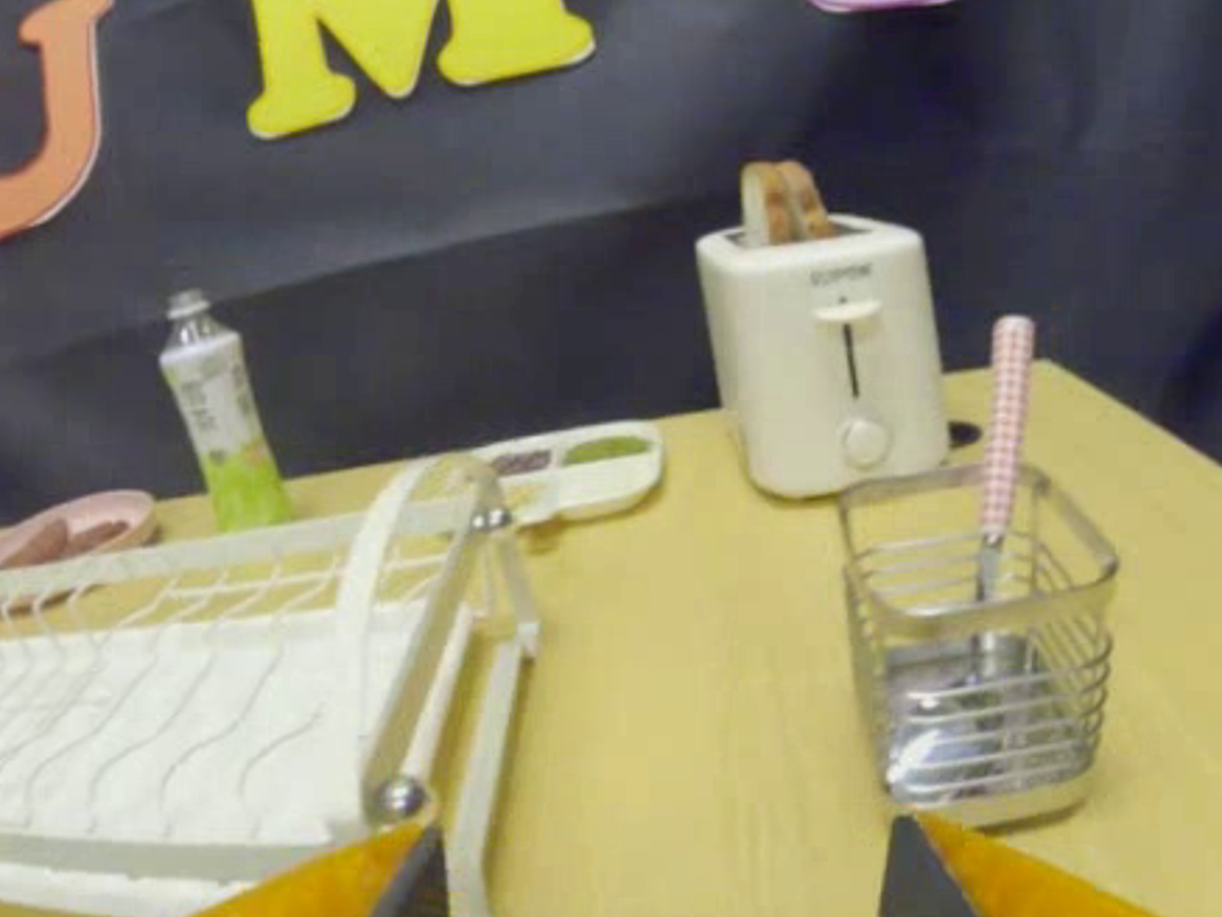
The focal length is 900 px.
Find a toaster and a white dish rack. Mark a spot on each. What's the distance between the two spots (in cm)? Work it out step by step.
Toaster: pixel (817, 303), depth ≈ 48.0 cm
White dish rack: pixel (107, 728), depth ≈ 35.8 cm
Offset in the image plane ≈ 43.2 cm
Depth offset = 48.0 − 35.8 = 12.2 cm
Distance = √(offset in the image plane² + depth offset²) = √(43.2² + 12.2²) = 44.9 cm
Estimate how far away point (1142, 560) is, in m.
0.396
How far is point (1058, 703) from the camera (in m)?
0.233
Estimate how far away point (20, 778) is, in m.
0.312
